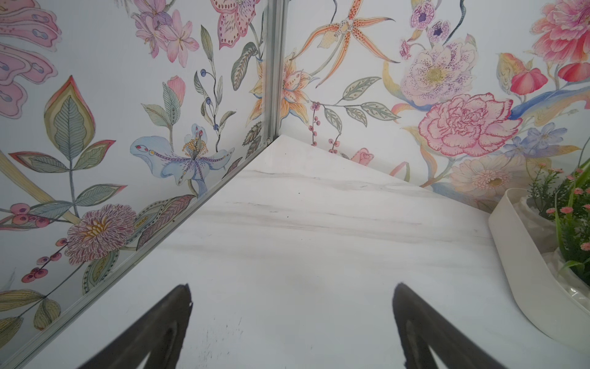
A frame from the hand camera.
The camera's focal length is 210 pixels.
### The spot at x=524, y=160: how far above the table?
Its height is 4.8 inches.

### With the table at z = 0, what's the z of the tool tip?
The tips are 8.2 inches up.

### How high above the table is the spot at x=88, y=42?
It's 9.5 inches up.

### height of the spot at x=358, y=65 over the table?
It's 8.1 inches up.

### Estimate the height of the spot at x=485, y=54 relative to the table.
Its height is 10.5 inches.

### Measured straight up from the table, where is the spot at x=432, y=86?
Its height is 8.0 inches.

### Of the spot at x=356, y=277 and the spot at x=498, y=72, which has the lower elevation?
The spot at x=356, y=277 is lower.

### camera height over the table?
The camera is at 12.1 inches.

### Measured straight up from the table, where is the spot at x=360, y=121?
It's 3.8 inches up.

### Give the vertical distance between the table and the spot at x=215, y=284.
Its height is 0.0 inches.

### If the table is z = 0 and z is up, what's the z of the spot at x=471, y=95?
Its height is 8.0 inches.

